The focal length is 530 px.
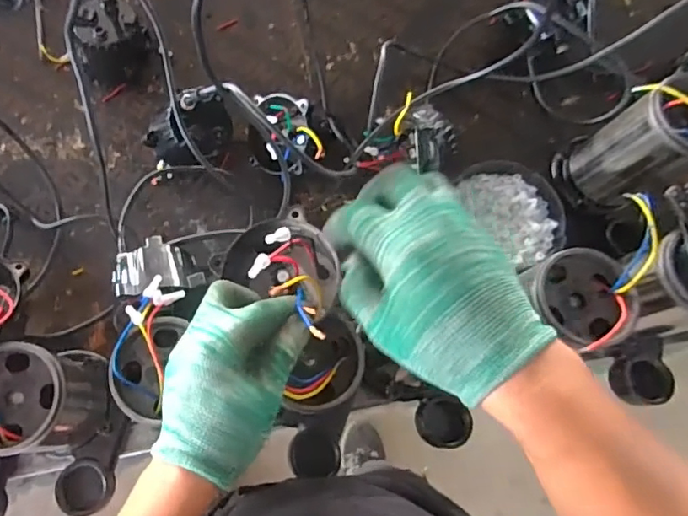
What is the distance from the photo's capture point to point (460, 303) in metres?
0.301

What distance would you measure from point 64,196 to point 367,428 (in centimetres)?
92.7

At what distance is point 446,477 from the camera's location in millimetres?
1369

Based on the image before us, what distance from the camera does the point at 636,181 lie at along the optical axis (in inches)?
26.40

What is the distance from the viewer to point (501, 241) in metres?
0.683

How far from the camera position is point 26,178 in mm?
618

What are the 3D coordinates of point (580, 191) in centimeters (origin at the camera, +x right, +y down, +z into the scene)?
(29.6, -8.6, 72.5)

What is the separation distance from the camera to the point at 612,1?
2.669ft

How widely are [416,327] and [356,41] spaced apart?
23.16 inches

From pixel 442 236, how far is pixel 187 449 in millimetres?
205

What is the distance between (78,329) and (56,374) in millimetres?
203

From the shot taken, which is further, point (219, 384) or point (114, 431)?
point (114, 431)

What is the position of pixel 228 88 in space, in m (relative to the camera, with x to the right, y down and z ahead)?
(-0.120, -0.173, 0.520)

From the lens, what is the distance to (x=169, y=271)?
504mm

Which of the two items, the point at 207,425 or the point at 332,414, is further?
the point at 332,414

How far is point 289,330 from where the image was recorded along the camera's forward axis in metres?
0.372

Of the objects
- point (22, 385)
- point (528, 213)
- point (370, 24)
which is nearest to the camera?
point (22, 385)

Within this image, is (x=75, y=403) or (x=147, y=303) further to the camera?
(x=75, y=403)

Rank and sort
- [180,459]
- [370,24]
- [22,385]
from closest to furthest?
[180,459], [22,385], [370,24]

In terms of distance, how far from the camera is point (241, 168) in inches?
27.51

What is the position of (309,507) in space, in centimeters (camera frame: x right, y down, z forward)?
(-2.9, 19.2, 40.9)

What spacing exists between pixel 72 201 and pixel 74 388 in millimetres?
252

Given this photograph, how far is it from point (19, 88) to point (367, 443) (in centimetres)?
105.6
